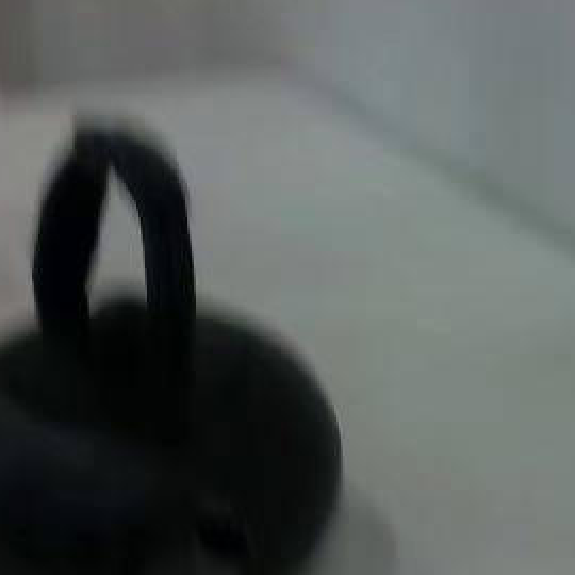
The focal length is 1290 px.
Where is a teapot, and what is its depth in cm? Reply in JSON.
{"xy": [130, 473], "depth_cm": 34.7}
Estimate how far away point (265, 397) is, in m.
0.370
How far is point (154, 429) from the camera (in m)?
0.349
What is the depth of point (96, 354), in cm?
36.4
